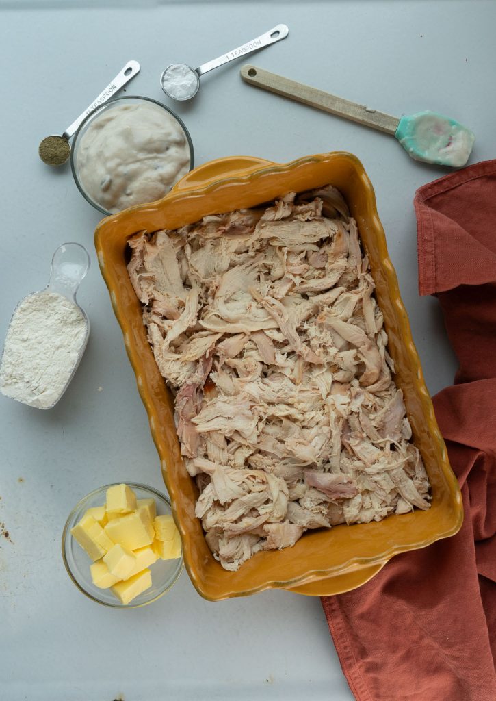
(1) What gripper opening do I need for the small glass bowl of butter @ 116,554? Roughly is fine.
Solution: I'd estimate 112 millimetres.
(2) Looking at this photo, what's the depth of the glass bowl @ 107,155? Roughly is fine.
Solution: Approximately 741 millimetres.
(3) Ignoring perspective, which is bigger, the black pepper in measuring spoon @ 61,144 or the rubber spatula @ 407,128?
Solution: That's the rubber spatula.
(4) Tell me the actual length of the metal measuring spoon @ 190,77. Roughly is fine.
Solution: About 130 millimetres, I think.
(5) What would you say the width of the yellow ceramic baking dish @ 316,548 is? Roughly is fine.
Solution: About 225 millimetres, judging by the image.
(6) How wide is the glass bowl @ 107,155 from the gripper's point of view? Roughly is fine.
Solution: 107 millimetres
